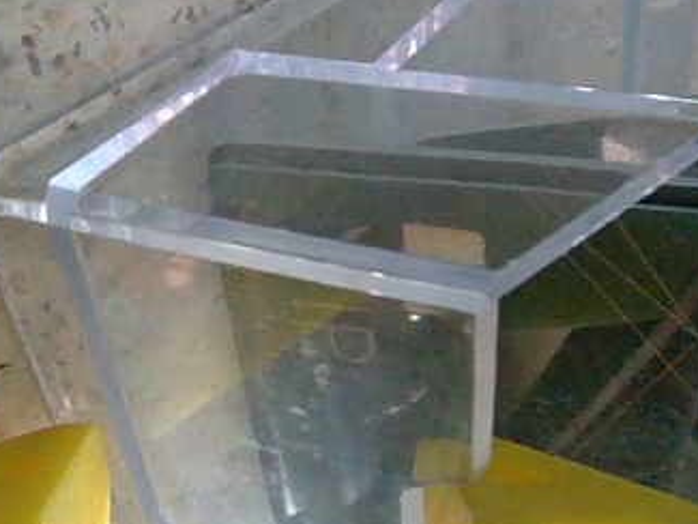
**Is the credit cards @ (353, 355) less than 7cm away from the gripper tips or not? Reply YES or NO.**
YES

